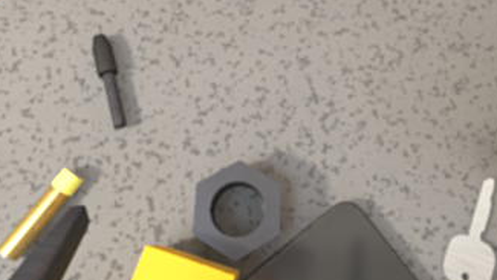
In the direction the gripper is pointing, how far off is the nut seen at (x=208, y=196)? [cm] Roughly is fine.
7
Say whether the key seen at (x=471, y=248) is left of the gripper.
No.
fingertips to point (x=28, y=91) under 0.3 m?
Yes.
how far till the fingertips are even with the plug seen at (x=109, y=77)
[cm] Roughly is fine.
12
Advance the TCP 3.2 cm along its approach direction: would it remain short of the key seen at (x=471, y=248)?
Yes.
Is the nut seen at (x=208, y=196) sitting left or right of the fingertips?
left
